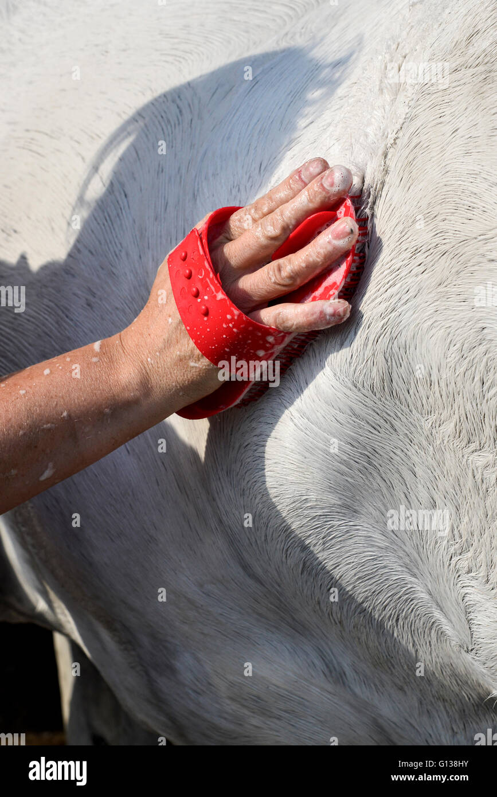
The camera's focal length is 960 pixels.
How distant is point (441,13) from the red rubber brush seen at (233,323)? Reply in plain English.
Looks like 0.208 meters.

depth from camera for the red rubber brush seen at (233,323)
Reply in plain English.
The camera is 0.532 meters from the red rubber brush seen at (233,323).

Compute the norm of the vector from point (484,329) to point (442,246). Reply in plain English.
Close to 0.050 meters.

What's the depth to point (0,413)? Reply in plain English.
Estimated at 0.541 meters.

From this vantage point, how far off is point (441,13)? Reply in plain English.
It's 0.535 meters away.

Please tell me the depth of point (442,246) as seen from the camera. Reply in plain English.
Somewhere near 0.520 meters.

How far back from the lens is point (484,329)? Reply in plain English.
Close to 0.511 meters.

